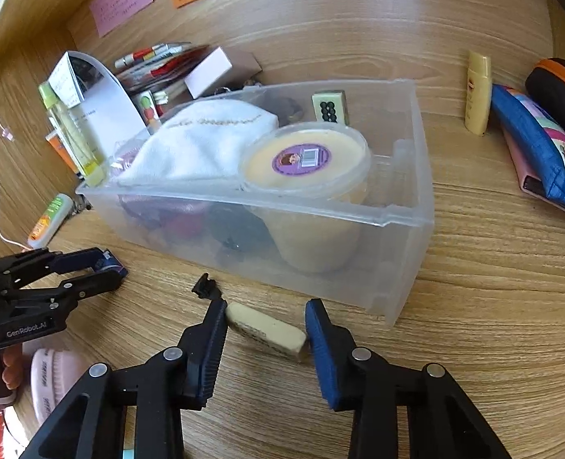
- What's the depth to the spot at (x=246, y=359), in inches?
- That's 4.7 inches.
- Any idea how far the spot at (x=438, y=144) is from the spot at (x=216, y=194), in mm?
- approx 236 millimeters
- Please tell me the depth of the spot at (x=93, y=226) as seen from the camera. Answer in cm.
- Somewhere near 25.6 centimeters.
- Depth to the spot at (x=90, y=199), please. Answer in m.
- Maybe 0.167 meters.
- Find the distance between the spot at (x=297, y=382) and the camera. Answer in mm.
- It's 107 millimeters away.
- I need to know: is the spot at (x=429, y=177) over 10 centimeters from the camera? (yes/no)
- No
